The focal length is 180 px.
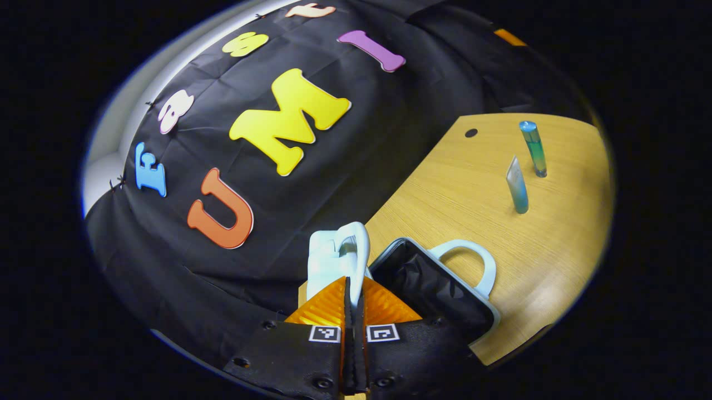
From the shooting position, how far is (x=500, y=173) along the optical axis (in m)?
0.32

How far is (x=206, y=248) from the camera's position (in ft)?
1.81

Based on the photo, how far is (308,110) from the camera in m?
0.48

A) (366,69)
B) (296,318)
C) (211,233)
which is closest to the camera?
(296,318)

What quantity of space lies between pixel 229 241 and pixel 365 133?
0.69 meters

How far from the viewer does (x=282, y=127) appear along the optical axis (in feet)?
1.58

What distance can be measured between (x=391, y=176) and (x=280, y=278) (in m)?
0.65

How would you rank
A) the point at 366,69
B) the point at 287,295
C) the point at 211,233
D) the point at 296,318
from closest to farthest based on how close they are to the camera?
the point at 296,318, the point at 366,69, the point at 211,233, the point at 287,295

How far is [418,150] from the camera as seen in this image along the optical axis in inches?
23.33

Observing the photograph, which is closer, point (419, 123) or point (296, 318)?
point (296, 318)

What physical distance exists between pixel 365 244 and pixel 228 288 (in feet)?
2.96

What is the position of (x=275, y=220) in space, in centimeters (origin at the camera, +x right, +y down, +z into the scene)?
(-28.1, 6.4, 58.1)

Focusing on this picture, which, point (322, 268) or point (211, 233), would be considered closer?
point (322, 268)

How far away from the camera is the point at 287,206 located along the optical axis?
1.884 feet

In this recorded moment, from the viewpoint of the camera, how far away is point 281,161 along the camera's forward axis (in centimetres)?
51.6

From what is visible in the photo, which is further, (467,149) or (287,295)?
(287,295)

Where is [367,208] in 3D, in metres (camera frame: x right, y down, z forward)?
(0.047, 0.015, 0.628)

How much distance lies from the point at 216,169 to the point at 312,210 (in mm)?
399

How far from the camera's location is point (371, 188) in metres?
0.60

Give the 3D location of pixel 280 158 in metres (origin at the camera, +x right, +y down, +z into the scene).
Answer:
(-0.236, -0.166, 0.512)

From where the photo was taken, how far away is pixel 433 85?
1.658 ft

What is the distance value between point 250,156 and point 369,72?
0.52m

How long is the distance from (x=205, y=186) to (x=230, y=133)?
0.792ft
